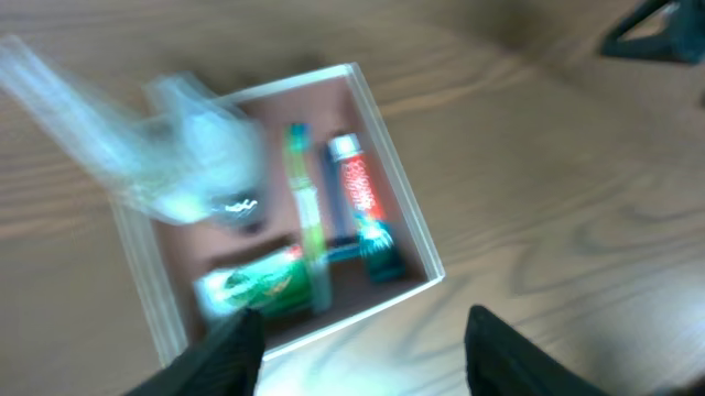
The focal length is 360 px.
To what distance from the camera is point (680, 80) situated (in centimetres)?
45.4

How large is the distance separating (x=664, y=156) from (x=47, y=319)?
0.670 metres

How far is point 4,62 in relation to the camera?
34.2 centimetres

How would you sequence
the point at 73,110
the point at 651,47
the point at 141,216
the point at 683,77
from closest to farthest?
1. the point at 73,110
2. the point at 651,47
3. the point at 141,216
4. the point at 683,77

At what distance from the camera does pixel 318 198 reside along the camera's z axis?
0.358 metres

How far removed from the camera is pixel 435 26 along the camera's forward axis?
41.9 centimetres

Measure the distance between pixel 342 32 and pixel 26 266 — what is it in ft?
1.242

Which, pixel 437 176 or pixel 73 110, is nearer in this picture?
pixel 73 110

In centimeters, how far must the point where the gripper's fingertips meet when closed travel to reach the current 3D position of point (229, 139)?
14.8

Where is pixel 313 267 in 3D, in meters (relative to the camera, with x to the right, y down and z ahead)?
(-0.040, 0.066, 0.340)

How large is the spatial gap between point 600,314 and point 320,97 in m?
0.369

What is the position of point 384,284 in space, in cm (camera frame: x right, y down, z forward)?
(2.8, 8.1, 34.1)

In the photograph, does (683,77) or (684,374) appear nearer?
(684,374)

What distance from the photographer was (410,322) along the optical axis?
13.70 inches

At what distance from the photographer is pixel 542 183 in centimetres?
39.8

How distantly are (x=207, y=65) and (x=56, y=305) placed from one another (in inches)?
10.33

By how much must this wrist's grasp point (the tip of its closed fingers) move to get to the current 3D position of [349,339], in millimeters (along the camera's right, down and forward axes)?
(-5, 99, 242)

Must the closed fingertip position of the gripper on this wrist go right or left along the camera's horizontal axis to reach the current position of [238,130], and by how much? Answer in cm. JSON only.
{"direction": "left", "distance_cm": 6.7}

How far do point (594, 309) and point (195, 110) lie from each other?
0.422 m

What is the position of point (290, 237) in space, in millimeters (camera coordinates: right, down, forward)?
(-63, 37, 347)

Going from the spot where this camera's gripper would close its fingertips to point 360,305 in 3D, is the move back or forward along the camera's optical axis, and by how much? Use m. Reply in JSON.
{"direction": "forward", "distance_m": 0.200}

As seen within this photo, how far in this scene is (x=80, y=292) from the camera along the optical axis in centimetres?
31.3

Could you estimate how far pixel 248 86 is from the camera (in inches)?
14.64

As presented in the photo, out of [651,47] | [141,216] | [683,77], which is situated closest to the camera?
[651,47]

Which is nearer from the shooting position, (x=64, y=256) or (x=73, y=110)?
(x=73, y=110)

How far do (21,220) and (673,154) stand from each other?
2.296 ft

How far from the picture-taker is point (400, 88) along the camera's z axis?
0.396 m
